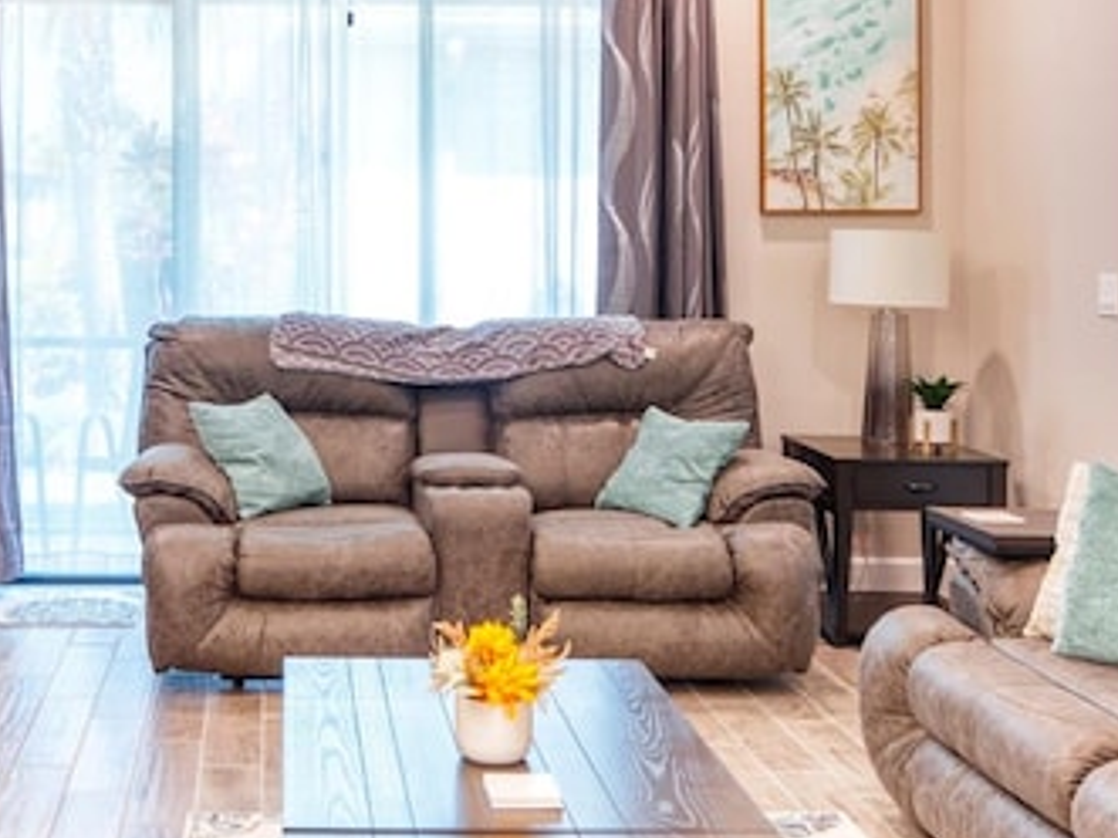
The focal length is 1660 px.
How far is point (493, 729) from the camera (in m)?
2.812
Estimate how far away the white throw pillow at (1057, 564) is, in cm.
355.4
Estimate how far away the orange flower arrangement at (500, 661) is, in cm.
277.1
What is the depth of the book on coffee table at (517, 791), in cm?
265.8
